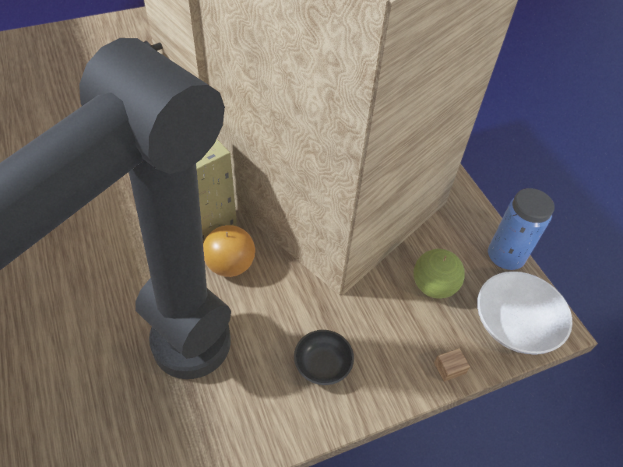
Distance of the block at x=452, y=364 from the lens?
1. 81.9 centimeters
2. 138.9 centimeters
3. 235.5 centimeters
1
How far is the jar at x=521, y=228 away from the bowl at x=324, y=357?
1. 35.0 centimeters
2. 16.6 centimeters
1
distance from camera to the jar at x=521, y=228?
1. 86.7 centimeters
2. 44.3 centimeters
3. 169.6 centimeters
1
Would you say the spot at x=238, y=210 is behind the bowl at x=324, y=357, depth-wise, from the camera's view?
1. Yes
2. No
1
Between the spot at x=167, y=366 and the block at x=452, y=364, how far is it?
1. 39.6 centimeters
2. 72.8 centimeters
1
